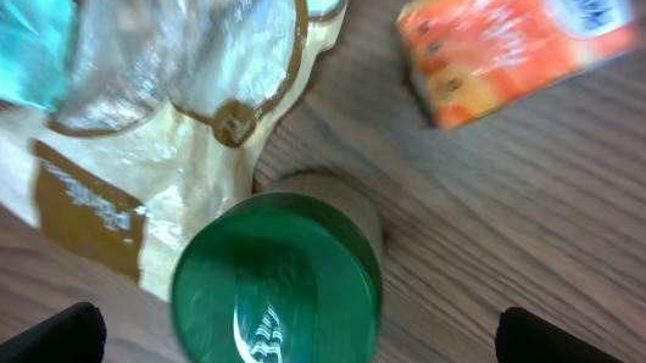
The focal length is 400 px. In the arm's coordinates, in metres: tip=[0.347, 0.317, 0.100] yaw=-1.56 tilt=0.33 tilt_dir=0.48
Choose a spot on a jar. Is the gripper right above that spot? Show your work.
Jar: at (276, 292)
Spot straight below the gripper: (314, 307)
Error right in the image ≈ -0.010 m
Error up in the image ≈ 0.003 m
Image right, in the arm's axes = (cos(yaw), sin(yaw)) = (cos(-1.56), sin(-1.56)) = (0.011, -1.000)
Image up, in the arm's axes = (-sin(yaw), cos(yaw)) = (1.000, 0.011)
Move = error right × image right + error up × image up = -0.010 × (0.011, -1.000) + 0.003 × (1.000, 0.011) = (0.003, 0.010) m
Goal = tip + move = (0.347, 0.317) + (0.003, 0.010) = (0.350, 0.327) m
Distance to move = √(0.003² + 0.010²) = 0.010 m
Lined up (within 0.02 m)? 0.010 < 0.02, so yes
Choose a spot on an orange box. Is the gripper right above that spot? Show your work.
Orange box: at (513, 43)
Spot straight below the gripper: (314, 307)
Error right in the image ≈ 0.066 m
Error up in the image ≈ 0.078 m
Image right, in the arm's axes = (cos(yaw), sin(yaw)) = (cos(-1.56), sin(-1.56)) = (0.011, -1.000)
Image up, in the arm's axes = (-sin(yaw), cos(yaw)) = (1.000, 0.011)
Move = error right × image right + error up × image up = 0.066 × (0.011, -1.000) + 0.078 × (1.000, 0.011) = (0.079, -0.065) m
Goal = tip + move = (0.347, 0.317) + (0.079, -0.065) = (0.426, 0.252) m
Distance to move = √(0.079² + (-0.065)²) = 0.102 m
Lined up (within 0.02 m)? 0.102 ≥ 0.02, so no
